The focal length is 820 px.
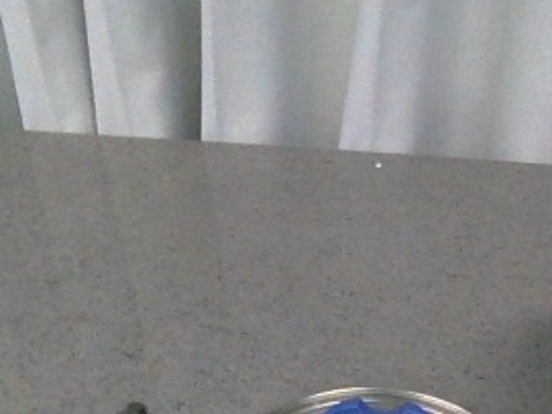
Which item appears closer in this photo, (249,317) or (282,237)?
(249,317)

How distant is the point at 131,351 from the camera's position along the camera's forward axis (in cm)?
50.9

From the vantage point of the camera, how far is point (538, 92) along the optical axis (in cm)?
69.4

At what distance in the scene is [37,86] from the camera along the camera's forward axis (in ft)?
2.53

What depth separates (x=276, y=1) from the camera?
698 millimetres

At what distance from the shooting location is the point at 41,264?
0.61 metres

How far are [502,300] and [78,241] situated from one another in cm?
31.9

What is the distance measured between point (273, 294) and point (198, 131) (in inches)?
11.43

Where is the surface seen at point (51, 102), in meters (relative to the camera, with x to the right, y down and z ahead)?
(-0.203, -0.093, 0.780)

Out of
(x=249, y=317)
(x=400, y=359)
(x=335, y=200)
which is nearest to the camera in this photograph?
(x=400, y=359)

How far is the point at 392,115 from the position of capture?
735 millimetres

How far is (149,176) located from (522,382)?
15.54 inches

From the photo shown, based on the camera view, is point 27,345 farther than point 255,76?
No

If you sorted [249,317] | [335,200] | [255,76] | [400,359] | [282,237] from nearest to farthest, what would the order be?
1. [400,359]
2. [249,317]
3. [282,237]
4. [335,200]
5. [255,76]

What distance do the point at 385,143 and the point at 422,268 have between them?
0.660 ft

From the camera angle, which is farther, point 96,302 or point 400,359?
point 96,302

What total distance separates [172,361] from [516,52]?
1.308 ft

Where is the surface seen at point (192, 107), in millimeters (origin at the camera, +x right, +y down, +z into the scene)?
(-77, -93, 794)

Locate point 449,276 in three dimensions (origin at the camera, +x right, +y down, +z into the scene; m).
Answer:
(0.123, 0.049, 0.567)

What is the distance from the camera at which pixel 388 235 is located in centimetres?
62.2

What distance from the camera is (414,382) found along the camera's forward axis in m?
0.47

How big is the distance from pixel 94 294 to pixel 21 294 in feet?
0.17

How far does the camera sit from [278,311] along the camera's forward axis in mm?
539
